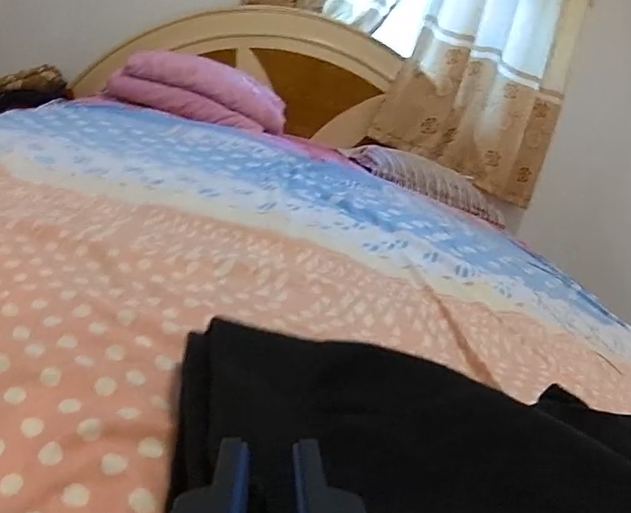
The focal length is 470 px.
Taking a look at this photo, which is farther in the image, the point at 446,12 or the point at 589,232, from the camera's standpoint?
the point at 589,232

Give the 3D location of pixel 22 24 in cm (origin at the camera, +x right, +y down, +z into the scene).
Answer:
(-123.6, -110.4, 159.9)

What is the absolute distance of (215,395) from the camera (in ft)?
0.590

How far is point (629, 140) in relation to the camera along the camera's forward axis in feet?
6.605

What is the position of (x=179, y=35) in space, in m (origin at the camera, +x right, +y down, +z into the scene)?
(-0.523, -0.930, 1.722)

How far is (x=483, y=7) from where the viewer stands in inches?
69.94

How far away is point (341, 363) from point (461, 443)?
69 millimetres

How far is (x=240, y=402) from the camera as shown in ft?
0.577

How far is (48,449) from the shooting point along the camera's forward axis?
0.139m

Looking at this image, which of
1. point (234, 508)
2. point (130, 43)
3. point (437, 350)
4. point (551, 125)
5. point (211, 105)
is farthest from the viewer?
point (551, 125)

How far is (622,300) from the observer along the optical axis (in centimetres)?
184.8

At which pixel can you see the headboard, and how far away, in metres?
(283, 42), 1.787 metres

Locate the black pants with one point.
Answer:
(436,462)

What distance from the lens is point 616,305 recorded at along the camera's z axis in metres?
1.876

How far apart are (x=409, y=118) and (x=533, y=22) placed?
84.4cm

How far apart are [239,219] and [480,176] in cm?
180.8

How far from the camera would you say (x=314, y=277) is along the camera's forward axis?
1.361 feet

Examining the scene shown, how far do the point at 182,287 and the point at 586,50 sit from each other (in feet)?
8.157

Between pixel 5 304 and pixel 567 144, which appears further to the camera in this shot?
pixel 567 144
